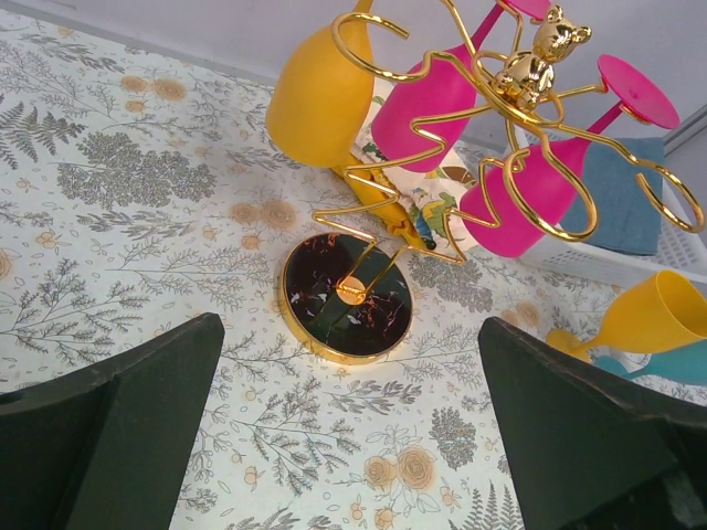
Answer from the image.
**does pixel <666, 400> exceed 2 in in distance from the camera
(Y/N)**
Y

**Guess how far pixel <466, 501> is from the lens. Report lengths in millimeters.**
approx. 422 mm

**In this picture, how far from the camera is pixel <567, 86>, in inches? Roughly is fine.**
approx. 28 in

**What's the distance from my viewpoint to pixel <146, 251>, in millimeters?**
approx. 419 mm

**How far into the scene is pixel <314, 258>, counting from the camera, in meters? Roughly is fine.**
approx. 0.47 m

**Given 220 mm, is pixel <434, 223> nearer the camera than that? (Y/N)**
N

